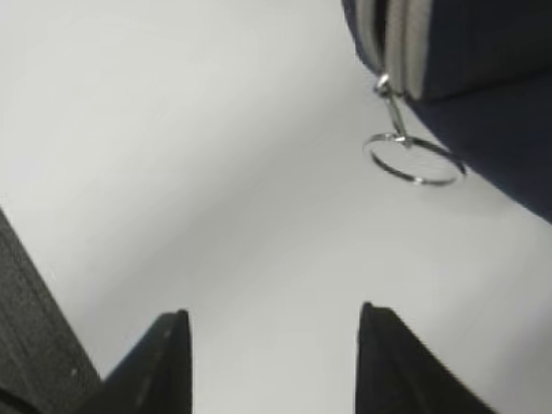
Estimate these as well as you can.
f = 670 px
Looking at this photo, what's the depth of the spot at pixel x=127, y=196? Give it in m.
approximately 0.300 m
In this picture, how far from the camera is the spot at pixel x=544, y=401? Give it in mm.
approximately 218 mm
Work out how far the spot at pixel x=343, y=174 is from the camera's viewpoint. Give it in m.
approximately 0.274 m
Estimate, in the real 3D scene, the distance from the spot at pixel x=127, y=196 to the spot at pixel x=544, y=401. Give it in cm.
approximately 18.7 cm
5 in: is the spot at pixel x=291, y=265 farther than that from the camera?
yep
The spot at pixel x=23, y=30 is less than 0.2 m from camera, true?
nope
